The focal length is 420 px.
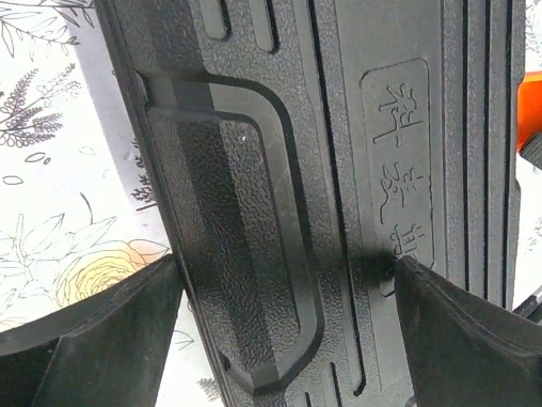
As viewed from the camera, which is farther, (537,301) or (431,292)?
(537,301)

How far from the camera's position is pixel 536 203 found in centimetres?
30.2

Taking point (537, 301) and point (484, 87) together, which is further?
point (537, 301)

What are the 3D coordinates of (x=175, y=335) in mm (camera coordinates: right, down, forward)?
(-42, 58, 182)

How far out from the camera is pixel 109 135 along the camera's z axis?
0.496 ft

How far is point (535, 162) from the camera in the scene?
18.3 cm

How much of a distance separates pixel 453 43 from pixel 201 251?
0.341 ft

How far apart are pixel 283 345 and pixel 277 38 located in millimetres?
87

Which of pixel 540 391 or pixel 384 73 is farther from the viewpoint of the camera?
pixel 384 73

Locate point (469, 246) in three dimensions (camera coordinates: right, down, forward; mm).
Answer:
(80, 17, 162)

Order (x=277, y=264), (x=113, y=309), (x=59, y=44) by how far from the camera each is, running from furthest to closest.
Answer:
1. (x=59, y=44)
2. (x=277, y=264)
3. (x=113, y=309)

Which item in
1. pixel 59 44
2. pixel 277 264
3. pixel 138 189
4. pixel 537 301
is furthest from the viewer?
pixel 537 301

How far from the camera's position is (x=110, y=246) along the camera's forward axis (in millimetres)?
160

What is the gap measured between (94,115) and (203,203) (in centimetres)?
6.6

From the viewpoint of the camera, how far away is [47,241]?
0.491 feet

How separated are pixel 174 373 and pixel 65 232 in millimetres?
80

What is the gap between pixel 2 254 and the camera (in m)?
0.14

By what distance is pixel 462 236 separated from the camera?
0.16 m

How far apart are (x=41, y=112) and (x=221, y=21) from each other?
0.257ft

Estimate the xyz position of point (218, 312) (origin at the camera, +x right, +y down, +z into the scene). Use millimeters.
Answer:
(-15, 32, 122)

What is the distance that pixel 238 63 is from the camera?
0.10m

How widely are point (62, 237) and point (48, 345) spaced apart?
86 millimetres

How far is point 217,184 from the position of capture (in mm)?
106
